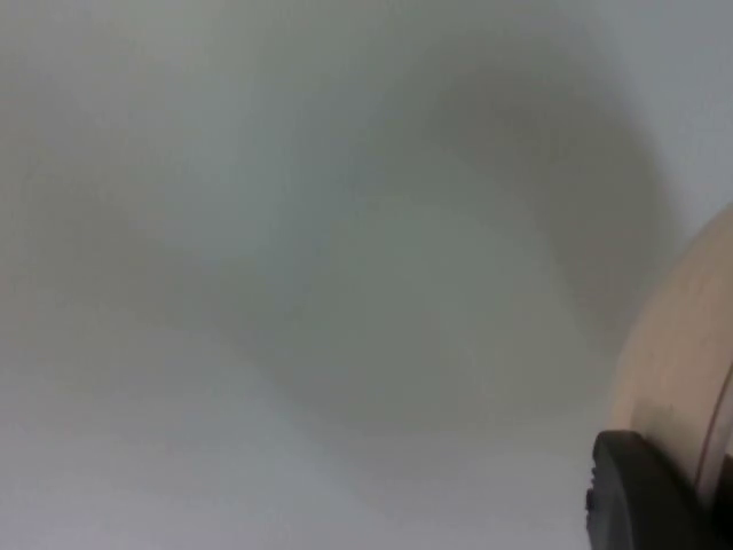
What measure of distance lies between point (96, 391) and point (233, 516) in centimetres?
5.8

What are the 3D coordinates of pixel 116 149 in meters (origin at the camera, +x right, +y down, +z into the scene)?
(-0.075, -0.041, 0.209)

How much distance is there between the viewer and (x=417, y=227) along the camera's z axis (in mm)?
227

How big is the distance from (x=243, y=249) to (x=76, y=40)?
2.99 inches

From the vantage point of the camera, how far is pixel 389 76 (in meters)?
0.22

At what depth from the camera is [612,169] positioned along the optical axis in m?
0.24

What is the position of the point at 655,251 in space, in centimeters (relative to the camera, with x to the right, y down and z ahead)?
(9.8, -1.2, 24.4)

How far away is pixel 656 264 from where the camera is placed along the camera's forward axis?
0.803 feet

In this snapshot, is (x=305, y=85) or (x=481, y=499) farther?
(x=481, y=499)

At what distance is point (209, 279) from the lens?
0.714ft

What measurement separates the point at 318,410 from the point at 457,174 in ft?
0.29

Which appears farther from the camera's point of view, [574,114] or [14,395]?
[574,114]

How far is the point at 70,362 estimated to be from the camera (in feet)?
0.70

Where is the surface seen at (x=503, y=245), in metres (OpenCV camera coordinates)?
(0.044, -0.014, 0.233)

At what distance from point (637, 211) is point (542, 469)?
9.4cm

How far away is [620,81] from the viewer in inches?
9.26

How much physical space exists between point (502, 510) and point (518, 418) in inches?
1.28

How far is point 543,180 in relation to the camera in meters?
0.23

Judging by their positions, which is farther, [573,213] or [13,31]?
[573,213]

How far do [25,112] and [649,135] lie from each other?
197mm

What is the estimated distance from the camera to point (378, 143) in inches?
8.78
